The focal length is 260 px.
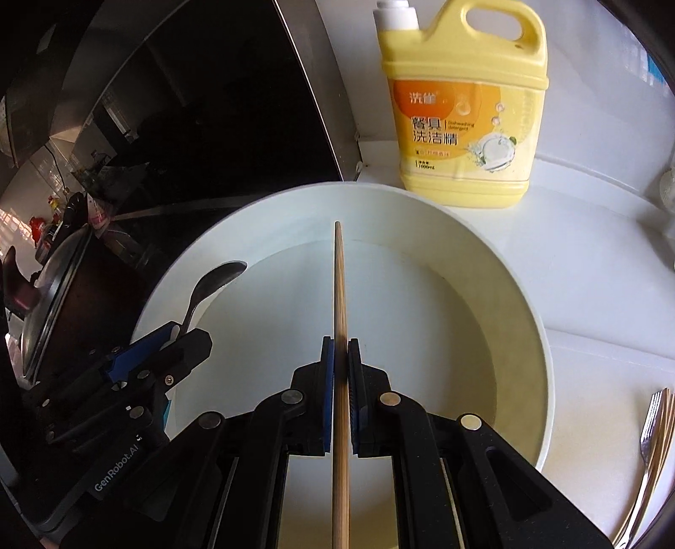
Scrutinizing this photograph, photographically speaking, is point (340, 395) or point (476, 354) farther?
point (476, 354)

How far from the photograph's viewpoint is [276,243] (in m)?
0.229

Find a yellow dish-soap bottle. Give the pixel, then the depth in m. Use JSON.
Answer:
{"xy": [462, 106], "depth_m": 0.143}

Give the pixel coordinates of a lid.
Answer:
[51, 304]

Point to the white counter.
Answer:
[599,270]

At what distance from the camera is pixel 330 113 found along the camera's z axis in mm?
218

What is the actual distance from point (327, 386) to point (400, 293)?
0.116m

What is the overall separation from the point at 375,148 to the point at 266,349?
26.3 cm

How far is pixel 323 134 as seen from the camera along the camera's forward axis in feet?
0.726

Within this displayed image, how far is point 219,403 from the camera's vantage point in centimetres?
17.7

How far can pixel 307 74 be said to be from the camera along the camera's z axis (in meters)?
0.168

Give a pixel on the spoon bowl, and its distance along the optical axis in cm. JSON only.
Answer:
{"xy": [217, 279], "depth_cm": 15.1}

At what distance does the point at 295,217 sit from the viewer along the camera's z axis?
209 mm

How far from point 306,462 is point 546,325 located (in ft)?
0.683

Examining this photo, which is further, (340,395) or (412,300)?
(412,300)

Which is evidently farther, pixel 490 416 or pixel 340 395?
pixel 490 416

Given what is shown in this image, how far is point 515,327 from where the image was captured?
11.6cm

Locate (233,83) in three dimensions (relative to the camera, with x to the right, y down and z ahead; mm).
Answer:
(-105, -201, 180)

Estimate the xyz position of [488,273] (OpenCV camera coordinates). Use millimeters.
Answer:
(86, -9, 131)

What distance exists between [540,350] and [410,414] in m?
0.077

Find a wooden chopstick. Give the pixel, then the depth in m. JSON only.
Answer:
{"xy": [340, 279], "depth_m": 0.159}

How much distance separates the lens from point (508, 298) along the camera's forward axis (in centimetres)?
11.9
